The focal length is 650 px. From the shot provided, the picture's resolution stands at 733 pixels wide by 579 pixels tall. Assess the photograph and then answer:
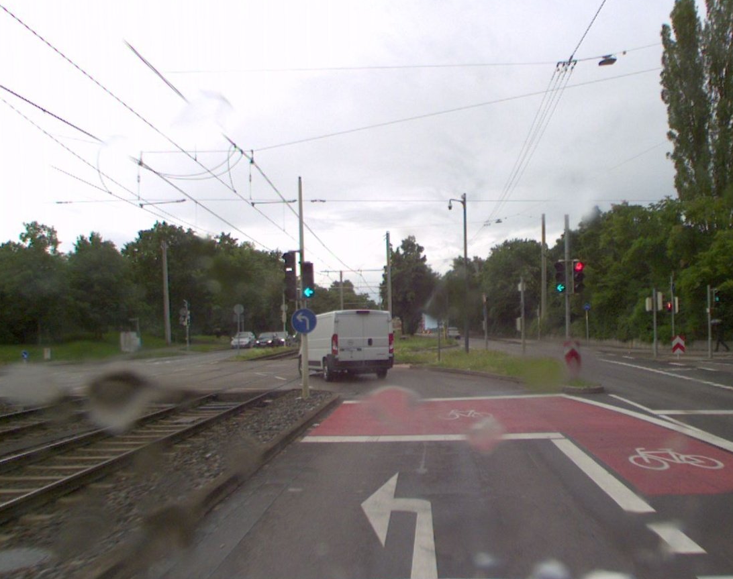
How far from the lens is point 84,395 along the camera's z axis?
60.5 ft

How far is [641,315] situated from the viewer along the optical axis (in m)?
38.9

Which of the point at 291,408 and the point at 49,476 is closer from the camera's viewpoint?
the point at 49,476

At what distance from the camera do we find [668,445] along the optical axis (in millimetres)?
7989

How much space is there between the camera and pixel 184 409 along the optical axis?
15452 millimetres

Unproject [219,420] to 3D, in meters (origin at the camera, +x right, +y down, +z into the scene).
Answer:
(-2.83, 2.56, 12.96)

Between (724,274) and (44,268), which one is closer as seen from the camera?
(724,274)

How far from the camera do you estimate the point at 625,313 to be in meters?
41.5

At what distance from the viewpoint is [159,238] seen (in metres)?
74.4

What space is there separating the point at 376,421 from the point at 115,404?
8.13m

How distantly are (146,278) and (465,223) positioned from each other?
163 feet

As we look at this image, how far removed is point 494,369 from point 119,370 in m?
20.6

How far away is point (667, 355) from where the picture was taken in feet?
96.9

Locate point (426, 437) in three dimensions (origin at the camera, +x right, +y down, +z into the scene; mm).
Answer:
(890, 2102, 9164)

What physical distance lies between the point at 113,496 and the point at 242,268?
6790 cm

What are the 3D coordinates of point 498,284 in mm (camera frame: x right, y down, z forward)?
(15227, -423, 72904)

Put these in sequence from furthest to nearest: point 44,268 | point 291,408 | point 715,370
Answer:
1. point 44,268
2. point 715,370
3. point 291,408

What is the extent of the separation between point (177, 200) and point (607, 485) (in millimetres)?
16787

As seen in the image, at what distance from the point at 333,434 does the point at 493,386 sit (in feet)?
26.4

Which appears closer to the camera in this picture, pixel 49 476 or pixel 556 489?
pixel 556 489

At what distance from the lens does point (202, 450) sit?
29.4 ft

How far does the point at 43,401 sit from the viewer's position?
55.9 feet

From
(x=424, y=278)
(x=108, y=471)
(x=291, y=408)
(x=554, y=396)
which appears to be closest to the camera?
(x=108, y=471)
